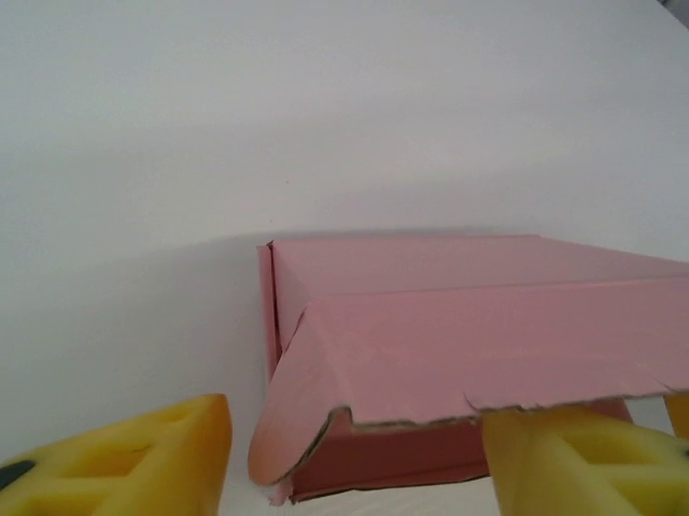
What's farther from the viewpoint: the point at (179, 423) or the point at (218, 140)?
The point at (218, 140).

How far away from the viewer does the point at (440, 81) sit? In centimeters, please.
35.7 cm.

How far is the point at (264, 144) to the point at (218, 140)? In centimeters, please.
2.9 cm.

Work out whether the point at (579, 42) or the point at (374, 213) is the more distant one.
The point at (579, 42).

I wonder if the point at (54, 429) is further away from the camera than the point at (264, 144). (Y/N)
N.

